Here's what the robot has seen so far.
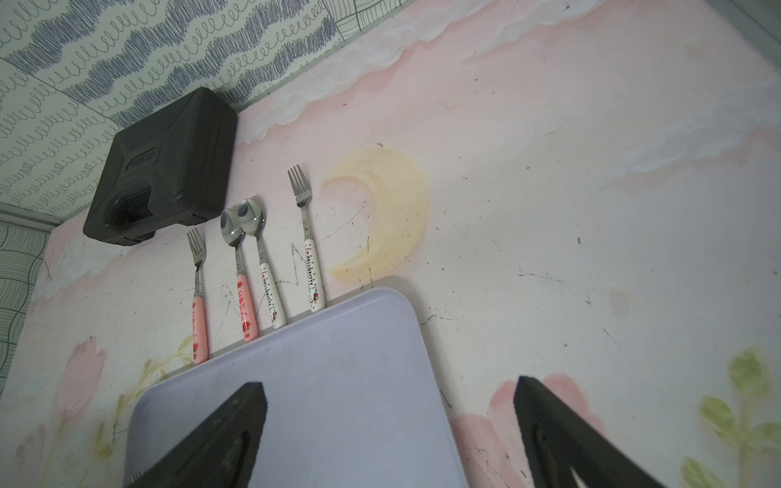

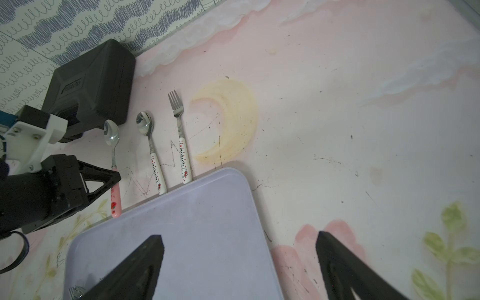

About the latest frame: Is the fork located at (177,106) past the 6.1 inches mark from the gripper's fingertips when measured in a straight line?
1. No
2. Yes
2

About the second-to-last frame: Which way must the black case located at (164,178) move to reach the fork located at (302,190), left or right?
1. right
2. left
1

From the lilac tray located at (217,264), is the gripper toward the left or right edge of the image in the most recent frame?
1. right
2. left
1

